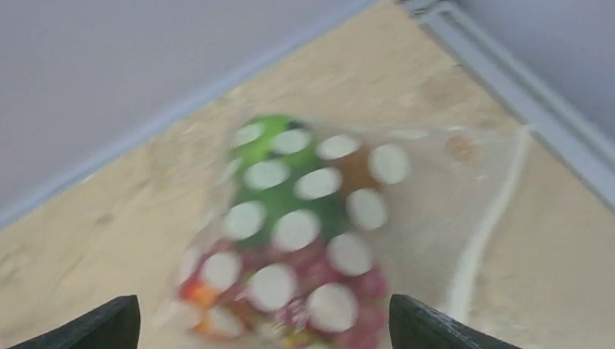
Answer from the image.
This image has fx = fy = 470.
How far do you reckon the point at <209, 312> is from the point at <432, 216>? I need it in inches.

7.5 inches

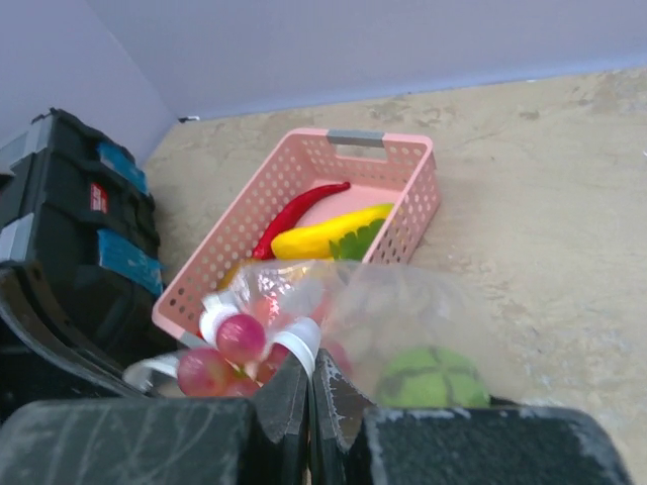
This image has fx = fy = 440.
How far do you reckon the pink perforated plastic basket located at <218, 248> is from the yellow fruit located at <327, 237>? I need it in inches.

5.6 inches

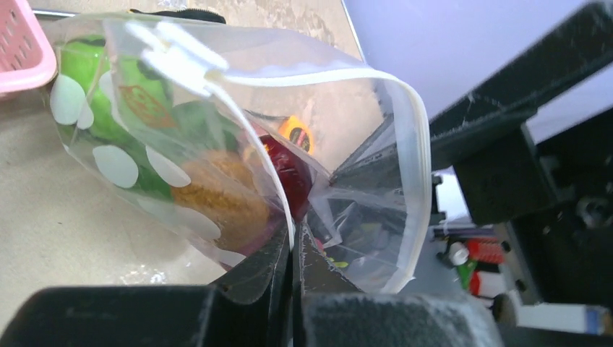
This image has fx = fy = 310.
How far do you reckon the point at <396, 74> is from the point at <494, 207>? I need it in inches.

22.2 inches

